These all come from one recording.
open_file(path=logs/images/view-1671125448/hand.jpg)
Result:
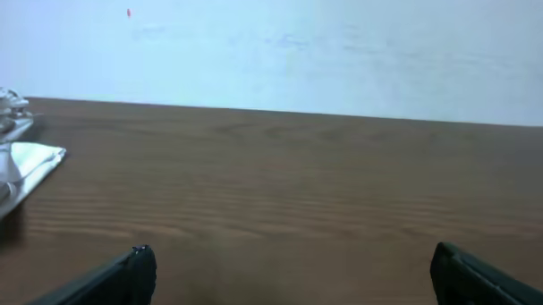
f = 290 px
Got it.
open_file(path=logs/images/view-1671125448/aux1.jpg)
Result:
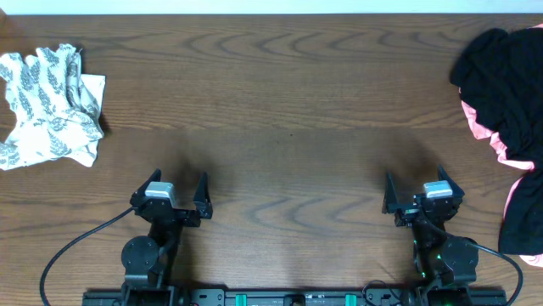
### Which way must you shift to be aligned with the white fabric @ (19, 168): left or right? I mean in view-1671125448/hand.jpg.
From what I can see, left.

